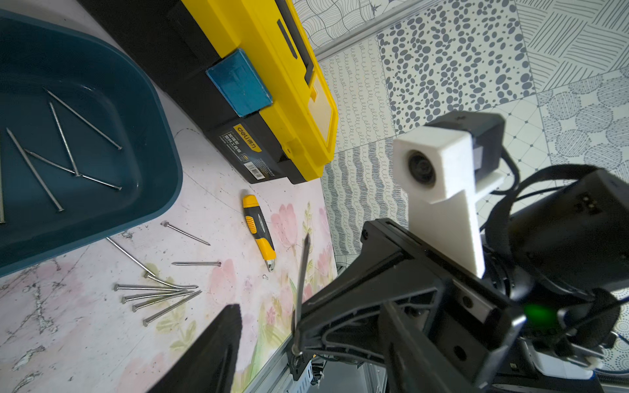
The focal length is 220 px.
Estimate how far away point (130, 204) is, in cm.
25.3
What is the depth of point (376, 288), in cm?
12.5
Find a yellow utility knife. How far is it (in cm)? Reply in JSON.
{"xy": [254, 217], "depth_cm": 41.2}
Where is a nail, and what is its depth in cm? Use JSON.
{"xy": [151, 318], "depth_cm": 26.0}
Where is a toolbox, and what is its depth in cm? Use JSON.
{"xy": [228, 56], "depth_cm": 24.5}
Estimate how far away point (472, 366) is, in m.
0.118
